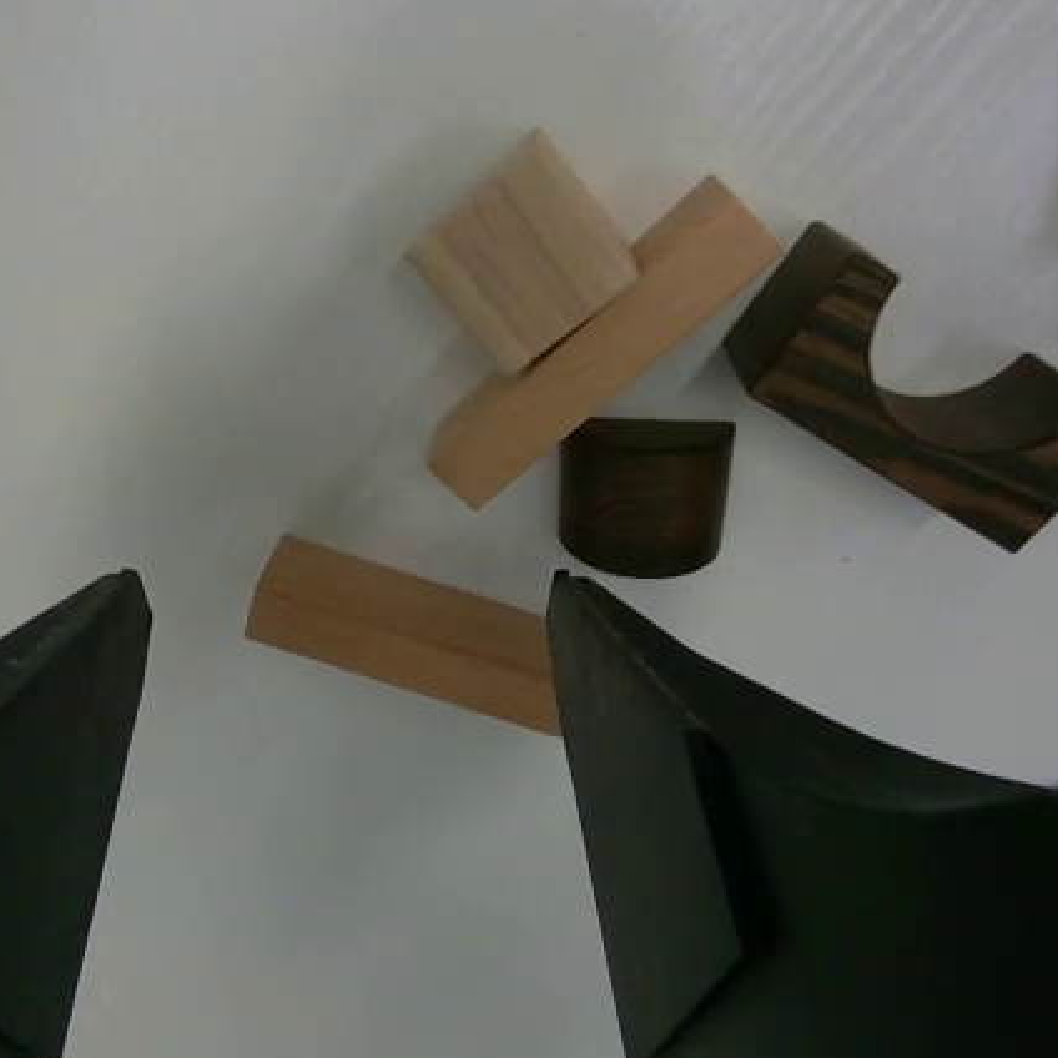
(1) On screen, must the tan cube at pixel (522,253) move down or up to reach the tan bar?
Solution: down
(2) Can you confirm whether the tan cube at pixel (522,253) is narrower than 1.6 cm? (yes/no)
Solution: no
(3) Toward which side of the image, left or right, must the dark arch move to be horizontally centred?
Solution: left
